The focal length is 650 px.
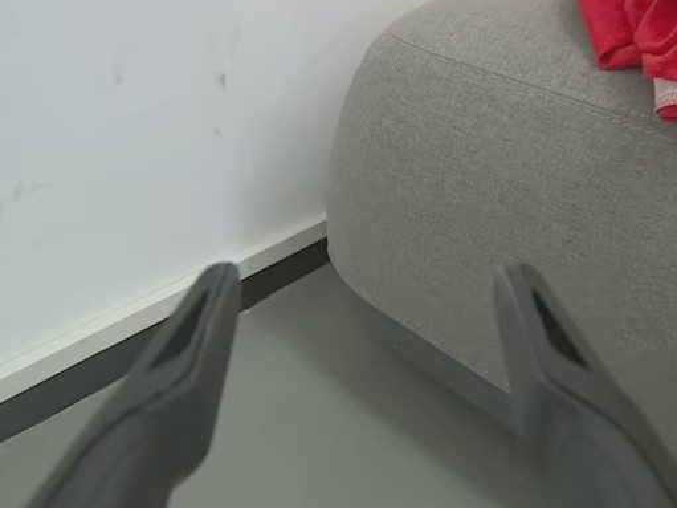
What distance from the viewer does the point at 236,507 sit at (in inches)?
19.49

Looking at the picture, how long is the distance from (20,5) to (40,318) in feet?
0.774

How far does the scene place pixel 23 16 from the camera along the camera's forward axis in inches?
16.38

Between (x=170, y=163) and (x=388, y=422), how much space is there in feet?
0.963

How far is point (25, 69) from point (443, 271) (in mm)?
315

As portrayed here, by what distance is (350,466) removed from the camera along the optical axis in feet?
1.740

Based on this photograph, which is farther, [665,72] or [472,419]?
[472,419]

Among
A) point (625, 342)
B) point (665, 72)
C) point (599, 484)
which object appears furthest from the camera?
point (625, 342)

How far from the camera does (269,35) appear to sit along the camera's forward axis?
1.844 ft

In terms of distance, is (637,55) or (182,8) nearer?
(637,55)

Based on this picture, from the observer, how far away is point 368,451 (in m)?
0.542

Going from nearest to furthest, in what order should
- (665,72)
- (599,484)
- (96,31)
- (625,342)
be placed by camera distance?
1. (599,484)
2. (665,72)
3. (625,342)
4. (96,31)

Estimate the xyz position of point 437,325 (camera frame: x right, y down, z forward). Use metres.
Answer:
(0.077, 0.054, 0.483)

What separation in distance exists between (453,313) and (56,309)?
31.7 cm

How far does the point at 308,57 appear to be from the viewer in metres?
0.605

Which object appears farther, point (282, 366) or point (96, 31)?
point (282, 366)

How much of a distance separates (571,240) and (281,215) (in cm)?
34.9

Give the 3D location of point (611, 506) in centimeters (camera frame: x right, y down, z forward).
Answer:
(3.6, 3.3, 8.0)

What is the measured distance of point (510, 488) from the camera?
0.516 m

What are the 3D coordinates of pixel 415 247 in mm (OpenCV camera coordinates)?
(59, -5, 473)

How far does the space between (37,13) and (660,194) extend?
40.0 centimetres

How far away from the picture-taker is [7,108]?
0.432 m

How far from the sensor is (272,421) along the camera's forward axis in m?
0.562
